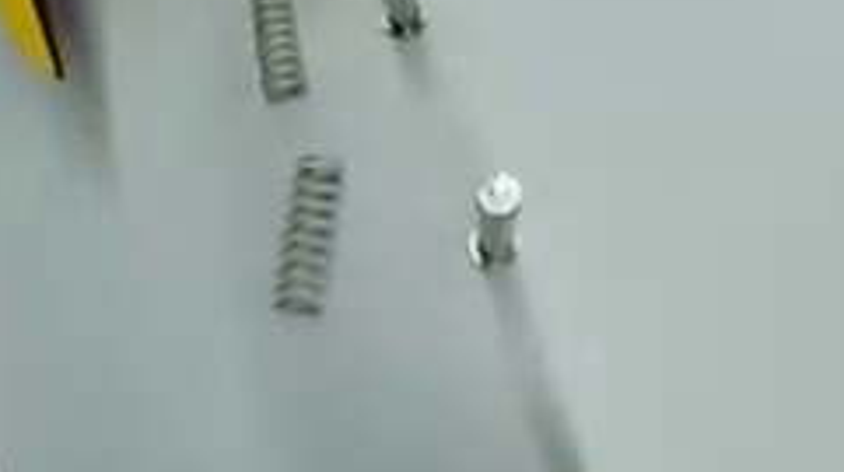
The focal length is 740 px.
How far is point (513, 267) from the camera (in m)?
0.245
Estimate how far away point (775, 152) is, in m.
0.264
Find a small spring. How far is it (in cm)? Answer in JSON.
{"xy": [309, 215], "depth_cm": 24.7}
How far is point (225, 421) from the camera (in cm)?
22.4
